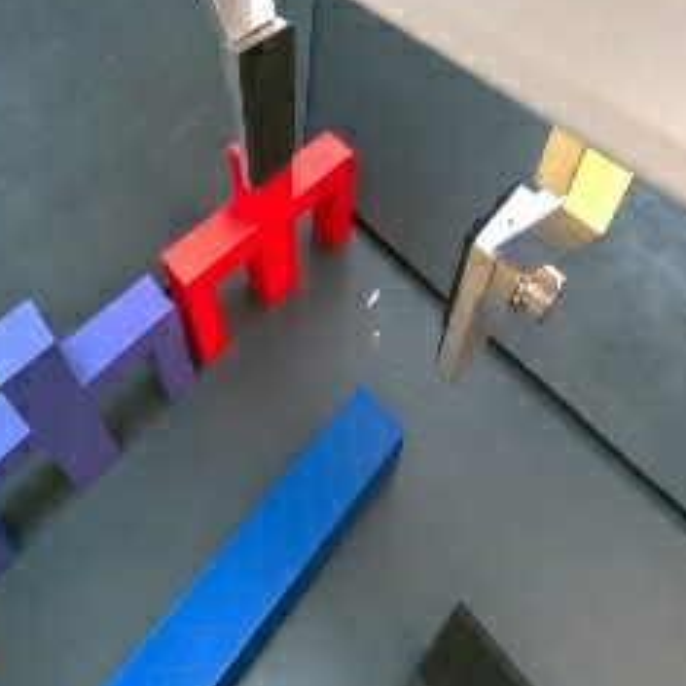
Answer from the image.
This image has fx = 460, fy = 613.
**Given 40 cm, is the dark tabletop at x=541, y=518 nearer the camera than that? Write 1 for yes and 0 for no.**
1

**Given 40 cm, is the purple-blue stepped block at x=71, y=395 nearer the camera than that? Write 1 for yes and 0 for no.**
1

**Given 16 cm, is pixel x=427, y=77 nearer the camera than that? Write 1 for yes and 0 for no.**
0

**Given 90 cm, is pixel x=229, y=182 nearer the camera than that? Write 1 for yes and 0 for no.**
1

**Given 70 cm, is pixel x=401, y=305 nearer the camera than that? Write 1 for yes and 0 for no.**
1

